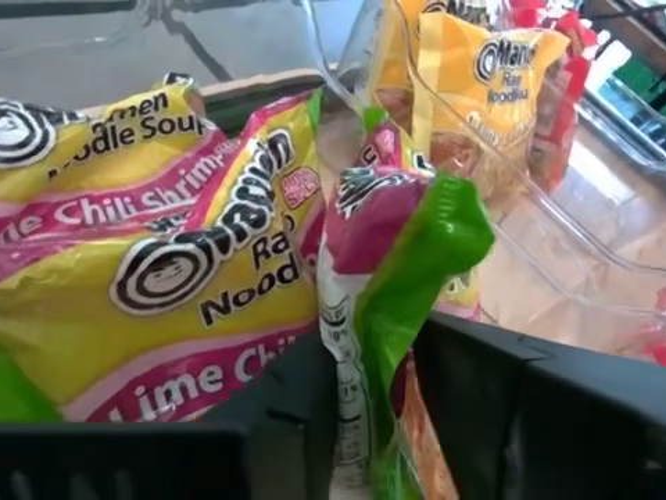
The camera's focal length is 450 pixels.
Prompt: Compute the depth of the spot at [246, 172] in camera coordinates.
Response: 0.126 m

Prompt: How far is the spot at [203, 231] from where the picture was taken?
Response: 0.109 m

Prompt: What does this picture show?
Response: A black gripper is around a packet of noodles, with more yellow and pink noodle packets beside it and orange and red ones in a clear container behind.

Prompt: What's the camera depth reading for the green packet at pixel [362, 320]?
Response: 0.086 m

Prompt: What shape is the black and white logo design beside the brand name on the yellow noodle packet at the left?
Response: It is a round design made of rings around a face.

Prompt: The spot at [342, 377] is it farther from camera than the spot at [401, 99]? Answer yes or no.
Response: No

